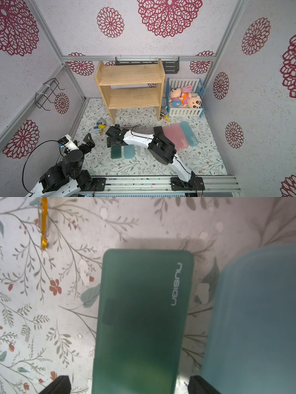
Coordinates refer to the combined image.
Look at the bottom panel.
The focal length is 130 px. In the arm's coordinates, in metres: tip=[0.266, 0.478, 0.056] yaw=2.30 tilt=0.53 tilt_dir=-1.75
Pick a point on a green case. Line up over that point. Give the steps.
Green case: at (137, 326)
Going straight down, the gripper lands at: (135, 373)
Gap right in the image: about 0.001 m
Gap up in the image: about 0.038 m
Image right, in the arm's axes = (cos(yaw), sin(yaw)) = (cos(2.30), sin(2.30)) = (-0.666, 0.746)
Image up, in the arm's axes = (-sin(yaw), cos(yaw)) = (-0.746, -0.666)
Move = gap right * image right + gap up * image up = 0.001 * (-0.666, 0.746) + 0.038 * (-0.746, -0.666) = (-0.029, -0.025) m
Goal = tip + move = (0.266, 0.478) + (-0.029, -0.025) = (0.237, 0.453) m
Distance to move = sqrt((-0.029)^2 + (-0.025)^2) = 0.038 m
Lined up already (within 0.02 m)? 0.038 >= 0.02, so no
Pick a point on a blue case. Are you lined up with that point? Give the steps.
Blue case: at (265, 326)
Going straight down, the gripper lands at: (135, 373)
Gap right in the image: about 0.093 m
Gap up in the image: about 0.040 m
Image right, in the arm's axes = (cos(yaw), sin(yaw)) = (cos(2.30), sin(2.30)) = (-0.666, 0.746)
Image up, in the arm's axes = (-sin(yaw), cos(yaw)) = (-0.746, -0.666)
Move = gap right * image right + gap up * image up = 0.093 * (-0.666, 0.746) + 0.040 * (-0.746, -0.666) = (-0.092, 0.043) m
Goal = tip + move = (0.266, 0.478) + (-0.092, 0.043) = (0.174, 0.521) m
Distance to move = sqrt((-0.092)^2 + 0.043^2) = 0.102 m
Lined up (within 0.02 m)? 0.102 >= 0.02, so no
